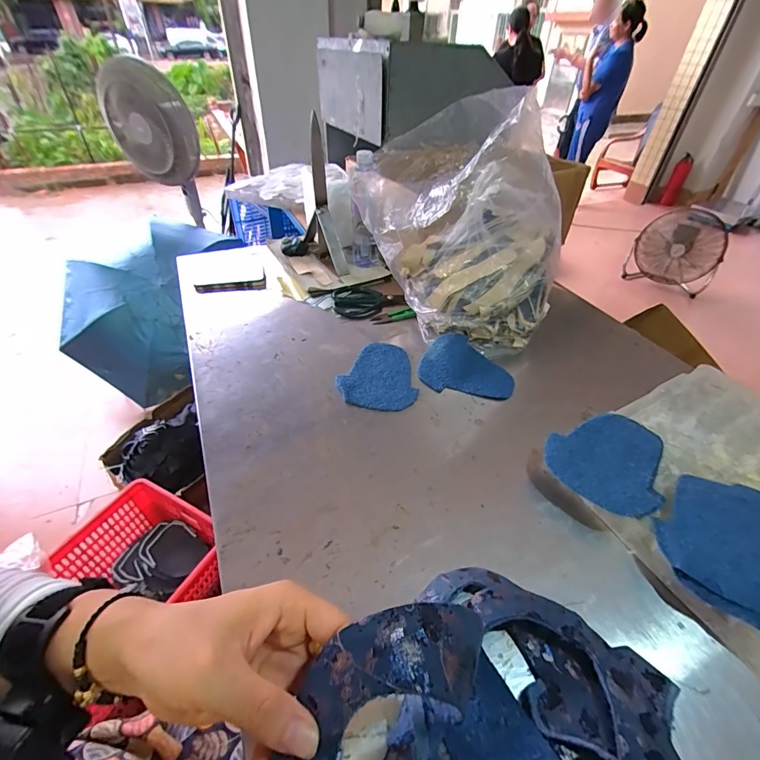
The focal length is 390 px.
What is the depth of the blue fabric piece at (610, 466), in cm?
48.6
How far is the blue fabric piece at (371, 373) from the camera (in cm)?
63.2
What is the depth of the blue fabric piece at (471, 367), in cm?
64.4
